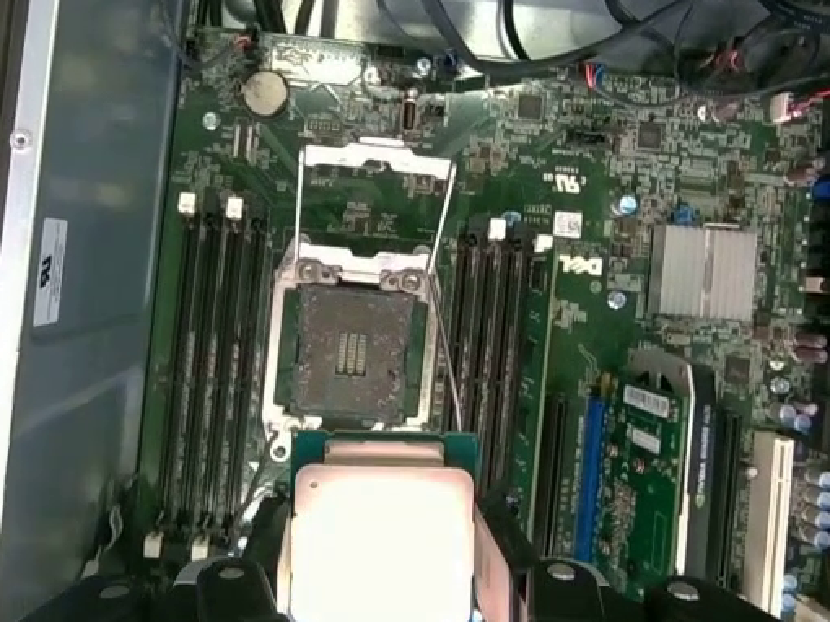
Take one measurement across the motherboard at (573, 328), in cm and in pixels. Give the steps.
True size ≈ 30.6 cm
Opposite edges: (159, 281), (820, 357)
Apparent size = sqrt((820 - 159)^2 + (357 - 281)^2) = 665 px
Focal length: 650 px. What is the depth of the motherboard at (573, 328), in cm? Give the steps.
Distance from the camera = focal length * true size / apparent size = 650 * 30.6 / 665 = 29.9 cm
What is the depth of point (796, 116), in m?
0.305
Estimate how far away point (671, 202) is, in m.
0.303
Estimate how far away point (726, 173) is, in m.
0.303
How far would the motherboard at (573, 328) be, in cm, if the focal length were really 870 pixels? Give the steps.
Distance from the camera = focal length * true size / apparent size = 870 * 30.6 / 665 = 40.0 cm
